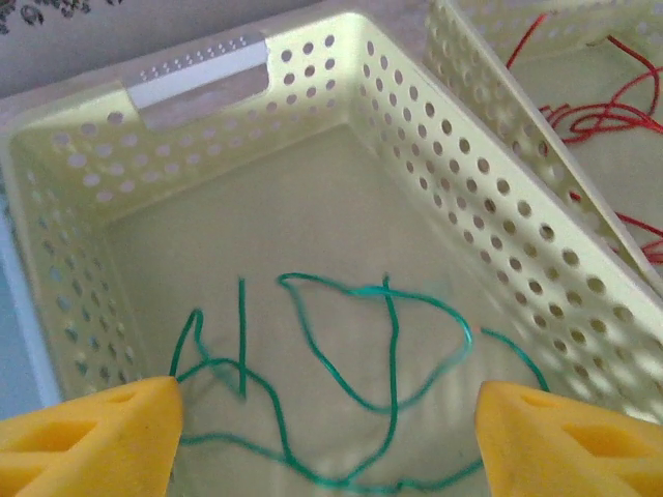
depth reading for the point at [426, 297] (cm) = 23.9
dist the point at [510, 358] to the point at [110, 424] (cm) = 21.0
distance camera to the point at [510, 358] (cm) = 22.3
